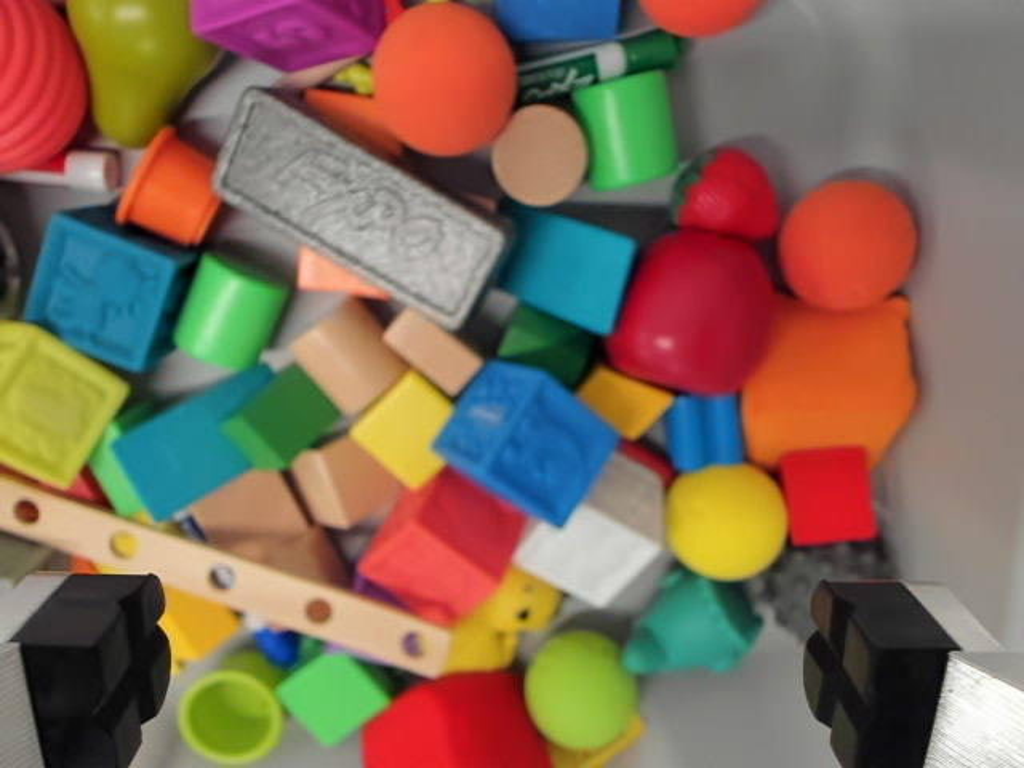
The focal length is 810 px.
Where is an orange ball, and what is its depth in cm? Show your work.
Position in the image: (442, 60)
Edge pixels: (374, 83), (516, 75)
Size in pixels = √((516 − 374)² + (83 − 75)²) = 142 px
True size ≈ 5.7 cm
Depth = focal length × true size / size in pixels = 810 × 5.7 / 142 = 32.5 cm
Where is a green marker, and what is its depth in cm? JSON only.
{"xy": [549, 79], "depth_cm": 36.9}
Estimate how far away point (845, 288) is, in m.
0.372
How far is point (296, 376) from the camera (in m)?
0.402
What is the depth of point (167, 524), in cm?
40.6
